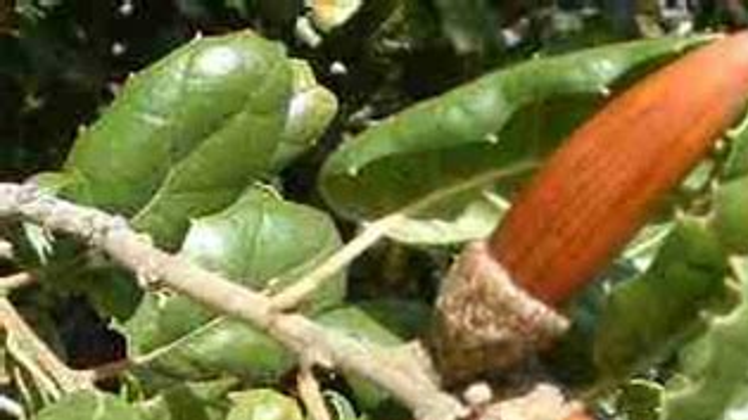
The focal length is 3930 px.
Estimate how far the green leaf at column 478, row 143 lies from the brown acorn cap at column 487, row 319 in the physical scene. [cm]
3.8cm.
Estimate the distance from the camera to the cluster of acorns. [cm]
30.9cm.
